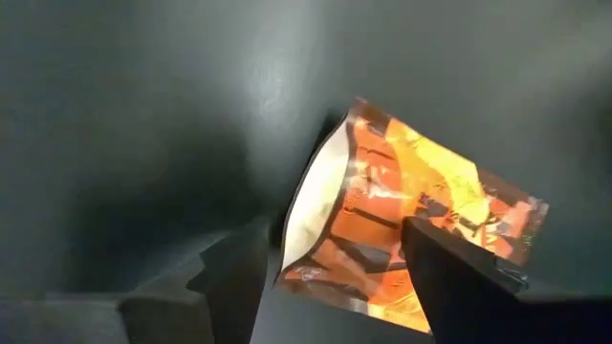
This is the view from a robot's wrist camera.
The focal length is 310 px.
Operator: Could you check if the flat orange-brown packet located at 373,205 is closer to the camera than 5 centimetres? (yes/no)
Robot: no
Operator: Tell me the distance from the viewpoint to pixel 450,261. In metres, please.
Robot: It's about 0.076 metres away.
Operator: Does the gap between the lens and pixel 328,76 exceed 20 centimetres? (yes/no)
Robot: no
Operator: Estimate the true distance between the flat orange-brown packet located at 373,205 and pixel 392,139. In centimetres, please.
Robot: Approximately 2.4 centimetres.
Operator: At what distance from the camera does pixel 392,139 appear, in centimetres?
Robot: I'd estimate 10.8 centimetres.
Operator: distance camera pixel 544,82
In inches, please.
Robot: Pixel 544,82 sits about 6.1 inches away.
